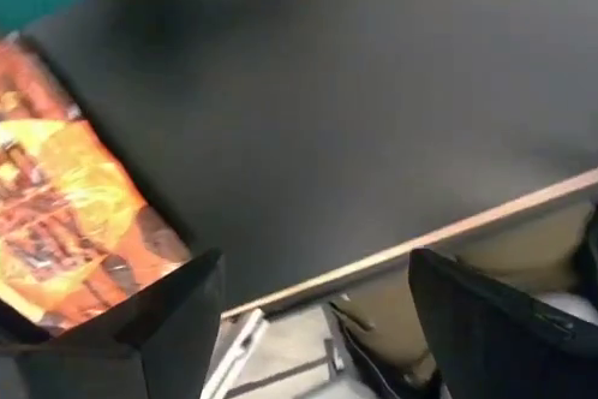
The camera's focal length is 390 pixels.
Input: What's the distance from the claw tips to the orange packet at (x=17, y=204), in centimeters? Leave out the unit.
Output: 12.1
